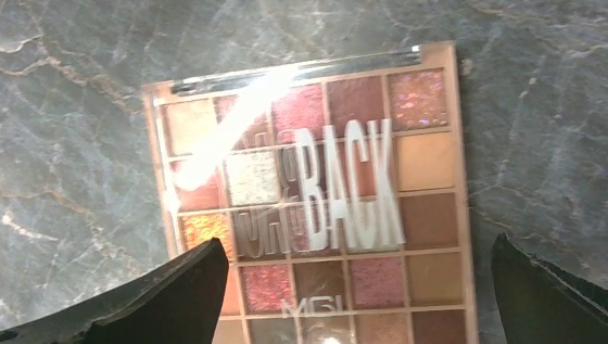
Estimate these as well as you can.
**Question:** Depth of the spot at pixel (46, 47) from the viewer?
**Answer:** Close to 18.4 centimeters.

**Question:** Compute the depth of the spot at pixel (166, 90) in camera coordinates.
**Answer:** 17.2 centimeters from the camera.

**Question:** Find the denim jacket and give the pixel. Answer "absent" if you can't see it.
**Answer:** absent

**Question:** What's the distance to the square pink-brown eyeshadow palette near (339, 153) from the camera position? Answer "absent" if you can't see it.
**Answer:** Roughly 15.5 centimeters from the viewpoint.

